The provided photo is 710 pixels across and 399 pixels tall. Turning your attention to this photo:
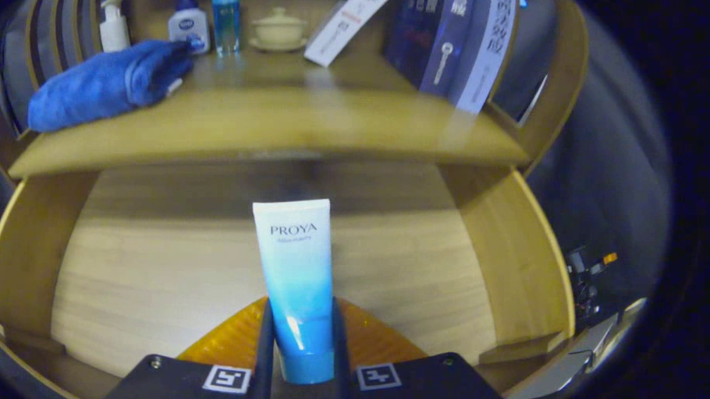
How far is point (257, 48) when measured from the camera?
0.928 ft

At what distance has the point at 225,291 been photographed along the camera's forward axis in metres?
0.18

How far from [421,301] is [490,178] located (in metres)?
0.16

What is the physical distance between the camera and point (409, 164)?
0.33 metres

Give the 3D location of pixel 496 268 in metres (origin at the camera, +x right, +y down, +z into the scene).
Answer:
(0.147, 0.076, 0.222)

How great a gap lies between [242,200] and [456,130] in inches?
8.90

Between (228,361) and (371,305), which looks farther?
(371,305)

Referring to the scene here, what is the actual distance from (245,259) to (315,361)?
0.13m

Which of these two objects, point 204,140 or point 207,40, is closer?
point 204,140

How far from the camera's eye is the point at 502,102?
0.24 m

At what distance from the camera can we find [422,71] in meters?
0.24

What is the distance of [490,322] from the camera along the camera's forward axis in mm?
205

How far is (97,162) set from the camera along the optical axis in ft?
0.37

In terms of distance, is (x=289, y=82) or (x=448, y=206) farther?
(x=448, y=206)

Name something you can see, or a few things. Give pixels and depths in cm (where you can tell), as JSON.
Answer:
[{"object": "drawer", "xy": [33, 258]}, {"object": "tube", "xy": [294, 267], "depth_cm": 11.7}, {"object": "saucer", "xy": [278, 47], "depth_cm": 27.5}, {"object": "rolled blue towel", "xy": [107, 86], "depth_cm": 10.9}, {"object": "clear blue bottle", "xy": [225, 18]}, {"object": "white pump bottle", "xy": [112, 25]}]

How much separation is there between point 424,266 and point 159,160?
0.813ft

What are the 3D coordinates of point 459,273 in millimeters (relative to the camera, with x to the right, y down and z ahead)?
(111, 84, 239)

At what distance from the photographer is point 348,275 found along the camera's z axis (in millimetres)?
219
